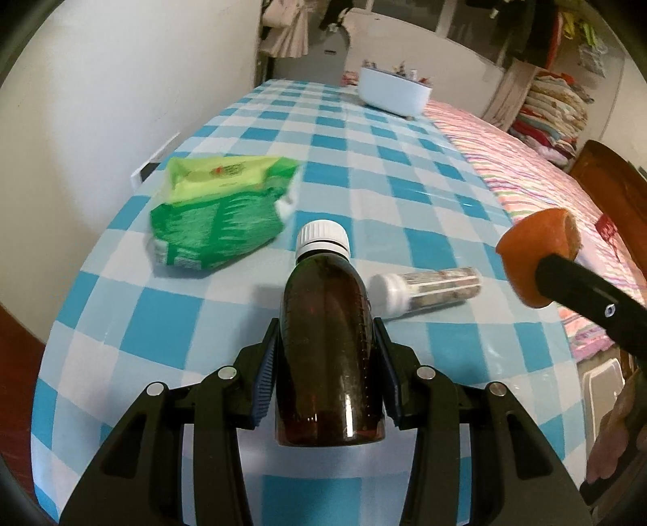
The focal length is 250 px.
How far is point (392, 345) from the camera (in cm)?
8.8
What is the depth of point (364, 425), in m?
0.069
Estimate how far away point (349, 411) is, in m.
0.070
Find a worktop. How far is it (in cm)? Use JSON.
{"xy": [404, 170], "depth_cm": 34.6}
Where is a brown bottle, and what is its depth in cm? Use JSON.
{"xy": [328, 356], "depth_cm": 8.0}
